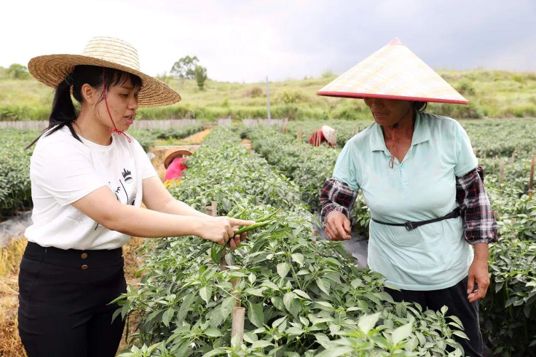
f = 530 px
Give me the range from the camera to the green chili pepper at pixel (253, 226). Report lengths in feet. Answer in a sentence.
=> From the lens, the green chili pepper at pixel (253, 226) is about 4.7 ft away.
Let me know the length of the wide-brimmed straw hat at pixel (108, 59). Report lengths in feet. Answer in a sentence.
=> The span of the wide-brimmed straw hat at pixel (108, 59) along its longest direction is 1.4 ft.
How long is the conical bamboo hat at pixel (393, 78) at its longest point? Report lengths in feet. Answer in a sentence.
=> At its longest, the conical bamboo hat at pixel (393, 78) measures roughly 1.4 ft.
